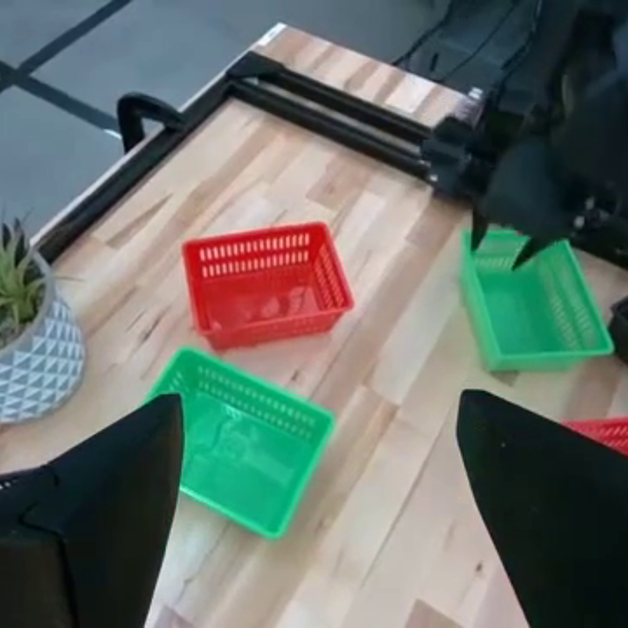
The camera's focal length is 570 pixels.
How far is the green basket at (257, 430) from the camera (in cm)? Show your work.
Physical size ≈ 12.0 cm
Edge pixels: (200, 499), (258, 378)
Apparent size = √((258 - 200)² + (499 - 378)²) = 134 px
Distance = focal length × physical size / apparent size = 570 × 12.0 / 134 = 51.0 cm
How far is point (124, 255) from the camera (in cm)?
64.5
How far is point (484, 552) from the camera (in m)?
0.484
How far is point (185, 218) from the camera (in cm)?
67.7
